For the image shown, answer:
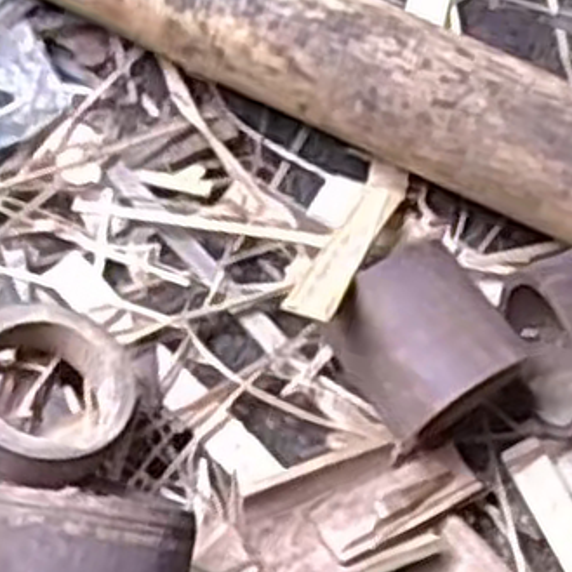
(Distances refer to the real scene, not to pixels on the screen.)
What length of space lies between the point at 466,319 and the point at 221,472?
5.67 inches

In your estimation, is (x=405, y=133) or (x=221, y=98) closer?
(x=405, y=133)

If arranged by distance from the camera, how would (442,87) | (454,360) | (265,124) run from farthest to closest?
(265,124) > (442,87) > (454,360)

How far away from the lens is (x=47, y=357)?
61.3 centimetres

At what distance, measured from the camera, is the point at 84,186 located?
2.281ft

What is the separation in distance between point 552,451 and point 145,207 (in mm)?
251

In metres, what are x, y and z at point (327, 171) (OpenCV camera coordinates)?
(0.023, -0.064, 0.703)

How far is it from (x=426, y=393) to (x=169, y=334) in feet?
0.472

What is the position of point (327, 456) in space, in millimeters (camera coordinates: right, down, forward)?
(20, 83, 611)

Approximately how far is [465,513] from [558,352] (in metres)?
0.095

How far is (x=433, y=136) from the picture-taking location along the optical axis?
0.647 meters

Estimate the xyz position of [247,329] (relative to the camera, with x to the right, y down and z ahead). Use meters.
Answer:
(-0.020, 0.023, 0.665)

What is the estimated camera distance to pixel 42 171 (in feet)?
2.255

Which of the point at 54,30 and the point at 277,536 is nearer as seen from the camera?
the point at 277,536

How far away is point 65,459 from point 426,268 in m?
0.191

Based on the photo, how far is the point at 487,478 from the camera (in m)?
0.620

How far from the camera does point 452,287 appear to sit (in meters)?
0.602

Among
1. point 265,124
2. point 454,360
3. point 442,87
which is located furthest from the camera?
point 265,124

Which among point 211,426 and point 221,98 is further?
point 221,98

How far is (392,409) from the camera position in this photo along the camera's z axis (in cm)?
59.4

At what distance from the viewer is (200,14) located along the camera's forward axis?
0.676 m

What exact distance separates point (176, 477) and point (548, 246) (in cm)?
23.2

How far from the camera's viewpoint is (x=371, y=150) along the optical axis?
0.676 metres
